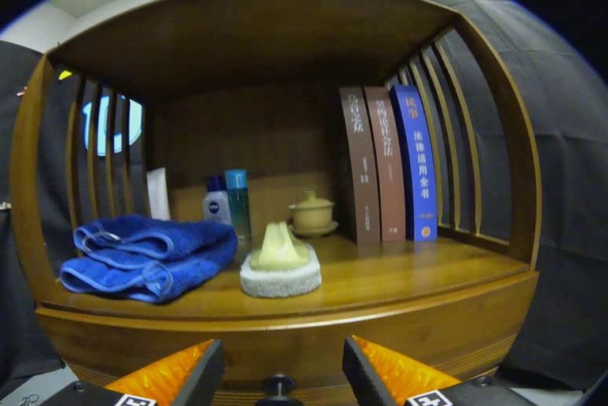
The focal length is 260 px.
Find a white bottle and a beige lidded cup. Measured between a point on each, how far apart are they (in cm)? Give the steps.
White bottle: pixel (216, 202), depth ≈ 46.2 cm
Beige lidded cup: pixel (312, 213), depth ≈ 41.8 cm
Gap in the image plane ≈ 17.2 cm
Depth gap = 46.2 − 41.8 = 4.4 cm
Distance = √(gap in the image plane² + depth gap²) = √(17.2² + 4.4²) = 17.8 cm
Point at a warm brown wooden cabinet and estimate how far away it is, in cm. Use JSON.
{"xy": [283, 331], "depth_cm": 16.7}
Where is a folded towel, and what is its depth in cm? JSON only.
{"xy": [149, 258], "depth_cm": 23.9}
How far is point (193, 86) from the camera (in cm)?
42.5
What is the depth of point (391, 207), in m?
0.352
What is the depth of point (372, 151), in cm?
33.5
